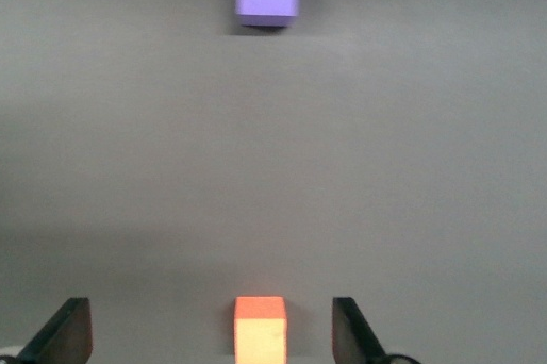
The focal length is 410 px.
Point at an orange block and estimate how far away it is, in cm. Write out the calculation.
Pixel: (260, 314)
Edge pixels: (234, 331), (285, 331)
Size in pixels = 285 − 234 = 51 px
Actual size ≈ 6.2 cm
Distance = focal length × actual size / size in pixels = 410 × 6.2 / 51 = 49.8 cm
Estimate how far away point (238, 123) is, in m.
0.53
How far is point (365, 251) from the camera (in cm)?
53.9
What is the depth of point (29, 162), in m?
0.55
